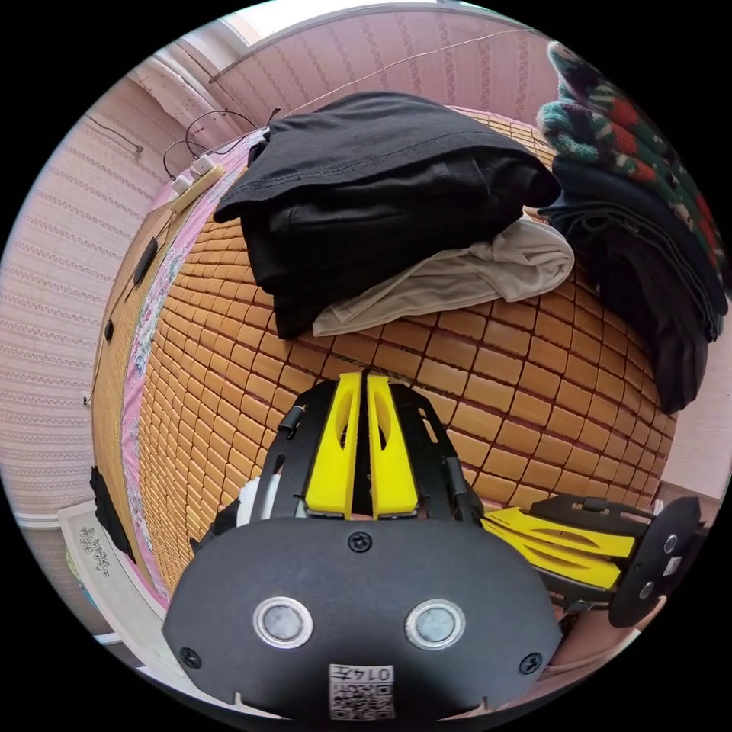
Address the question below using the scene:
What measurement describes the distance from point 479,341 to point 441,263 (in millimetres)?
82

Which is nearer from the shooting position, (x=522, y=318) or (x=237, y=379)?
(x=522, y=318)

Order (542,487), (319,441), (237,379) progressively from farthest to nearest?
(237,379) → (542,487) → (319,441)

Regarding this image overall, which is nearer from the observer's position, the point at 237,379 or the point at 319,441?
the point at 319,441

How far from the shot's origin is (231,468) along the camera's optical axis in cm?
24.8

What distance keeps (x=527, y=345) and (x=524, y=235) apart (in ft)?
0.349

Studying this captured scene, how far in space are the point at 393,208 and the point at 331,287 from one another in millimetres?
82

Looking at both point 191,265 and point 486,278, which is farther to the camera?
point 191,265

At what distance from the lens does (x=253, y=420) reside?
24.5 centimetres

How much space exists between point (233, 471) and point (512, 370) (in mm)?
358

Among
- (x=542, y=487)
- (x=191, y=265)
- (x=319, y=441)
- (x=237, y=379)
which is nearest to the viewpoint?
(x=319, y=441)

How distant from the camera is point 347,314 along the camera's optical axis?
20.2 centimetres

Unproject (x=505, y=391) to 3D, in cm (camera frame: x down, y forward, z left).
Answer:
(1.6, 17.3, -12.6)

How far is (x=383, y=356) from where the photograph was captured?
20.7 centimetres

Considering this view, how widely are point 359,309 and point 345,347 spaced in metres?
0.042

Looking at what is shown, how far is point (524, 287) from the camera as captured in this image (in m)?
0.159

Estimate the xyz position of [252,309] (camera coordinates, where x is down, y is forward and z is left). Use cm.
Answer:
(-8.6, 25.5, 15.3)

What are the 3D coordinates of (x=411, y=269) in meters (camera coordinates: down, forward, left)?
(-0.096, 0.183, -0.040)

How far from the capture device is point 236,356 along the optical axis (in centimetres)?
25.6

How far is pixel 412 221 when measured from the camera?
0.365ft

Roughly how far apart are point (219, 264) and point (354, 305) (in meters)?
0.292

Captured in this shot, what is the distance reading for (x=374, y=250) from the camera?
5.16 inches

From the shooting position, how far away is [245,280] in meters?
0.268
